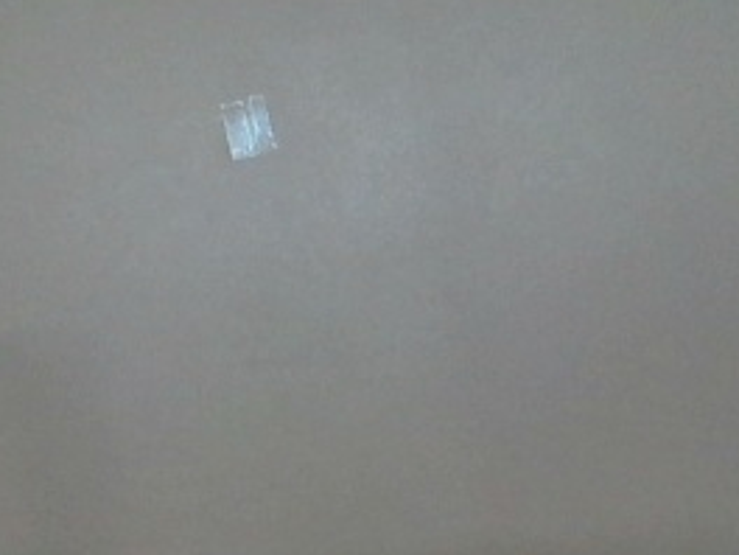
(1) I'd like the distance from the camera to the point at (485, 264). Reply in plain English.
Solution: The z-distance from the camera to the point at (485, 264) is 58.8 centimetres.
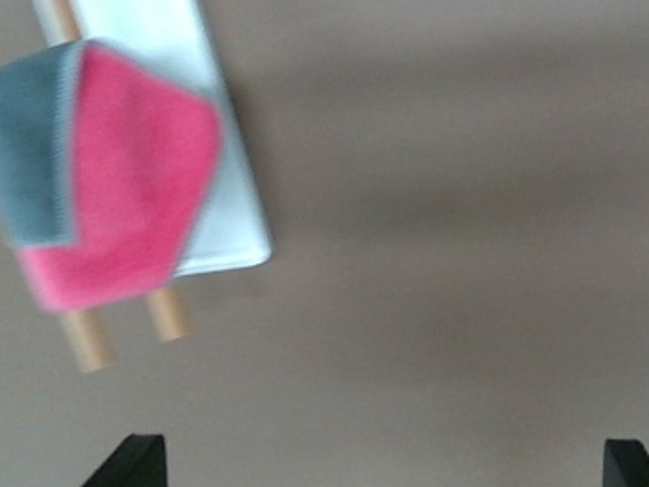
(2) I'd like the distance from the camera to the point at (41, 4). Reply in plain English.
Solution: The z-distance from the camera to the point at (41, 4) is 53.1 centimetres.
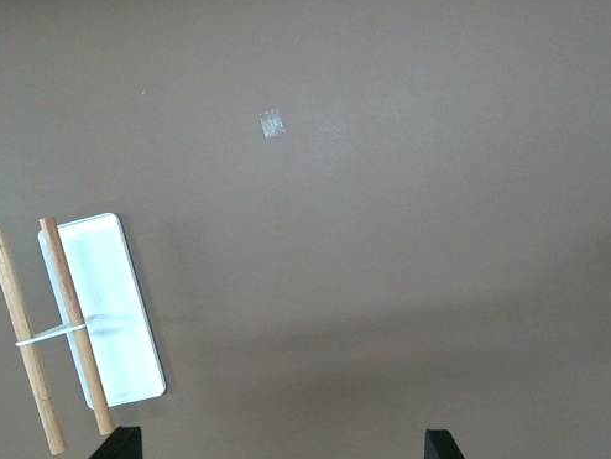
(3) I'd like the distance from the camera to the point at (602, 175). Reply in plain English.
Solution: The z-distance from the camera to the point at (602, 175) is 55.4 centimetres.
